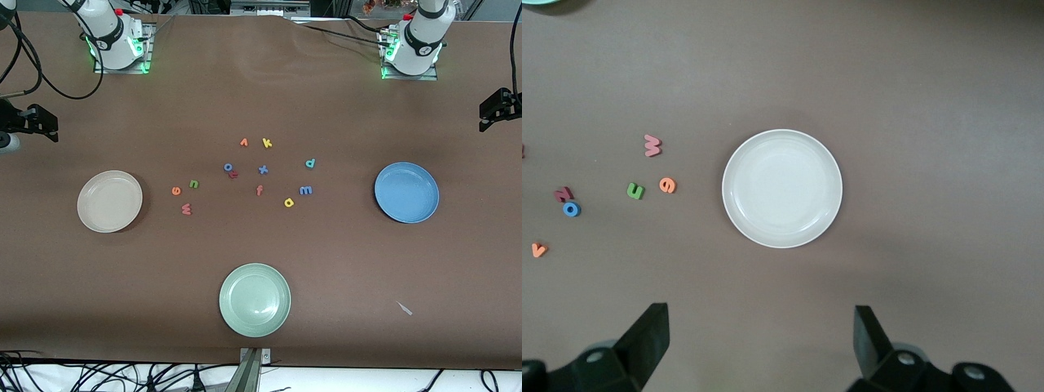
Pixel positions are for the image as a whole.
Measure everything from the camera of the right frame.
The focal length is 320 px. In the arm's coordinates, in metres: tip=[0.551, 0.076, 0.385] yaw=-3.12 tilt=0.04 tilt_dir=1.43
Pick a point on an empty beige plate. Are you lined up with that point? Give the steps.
Empty beige plate: pixel (783, 187)
Where the gripper would land: (778, 197)
Error right in the image ≈ 0.009 m
Error up in the image ≈ 0.017 m
Image right, in the arm's axes = (cos(yaw), sin(yaw)) = (cos(-3.12), sin(-3.12)) = (-1.000, -0.022)
Image up, in the arm's axes = (-sin(yaw), cos(yaw)) = (0.022, -1.000)
Move = error right * image right + error up * image up = 0.009 * (-1.000, -0.022) + 0.017 * (0.022, -1.000) = (-0.009, -0.017) m
Goal = tip + move = (0.551, 0.076) + (-0.009, -0.017) = (0.542, 0.059) m
Distance to move = sqrt((-0.009)^2 + (-0.017)^2) = 0.019 m
Lined up (within 0.02 m)? 0.019 < 0.02, so yes
